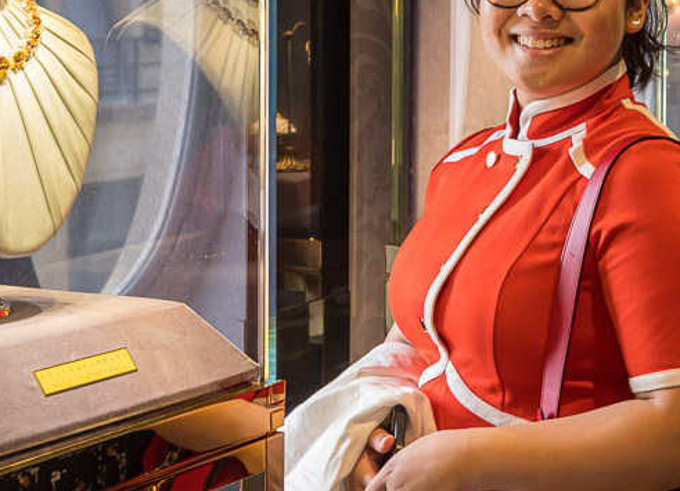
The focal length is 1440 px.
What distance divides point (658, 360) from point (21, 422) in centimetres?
60

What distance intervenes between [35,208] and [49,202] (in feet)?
0.05

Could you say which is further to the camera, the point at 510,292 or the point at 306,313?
the point at 306,313

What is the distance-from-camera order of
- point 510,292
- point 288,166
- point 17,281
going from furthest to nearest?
point 288,166, point 510,292, point 17,281

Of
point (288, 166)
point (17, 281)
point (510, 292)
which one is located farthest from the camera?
point (288, 166)

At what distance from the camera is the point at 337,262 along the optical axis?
2262 millimetres

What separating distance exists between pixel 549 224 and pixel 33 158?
1.76ft

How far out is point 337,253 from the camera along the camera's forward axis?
2261mm

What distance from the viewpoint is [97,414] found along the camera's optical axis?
1234 mm

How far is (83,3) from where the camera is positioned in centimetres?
127

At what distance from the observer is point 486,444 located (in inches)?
56.1

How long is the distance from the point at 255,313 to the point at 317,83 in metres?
0.89

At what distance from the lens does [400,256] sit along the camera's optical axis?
1687 mm

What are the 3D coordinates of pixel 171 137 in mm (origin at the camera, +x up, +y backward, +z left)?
(98, -1315, 152)

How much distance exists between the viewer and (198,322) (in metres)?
1.34

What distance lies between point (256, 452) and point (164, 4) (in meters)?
0.43

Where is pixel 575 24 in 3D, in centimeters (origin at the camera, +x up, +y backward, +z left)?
(24, -156, -26)

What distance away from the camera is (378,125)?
2.36 meters

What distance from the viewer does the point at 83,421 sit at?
122cm

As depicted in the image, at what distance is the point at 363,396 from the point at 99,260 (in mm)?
362

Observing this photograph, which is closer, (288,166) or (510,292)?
(510,292)

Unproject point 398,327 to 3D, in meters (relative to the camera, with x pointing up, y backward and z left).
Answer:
(-0.10, -1.70, -0.07)
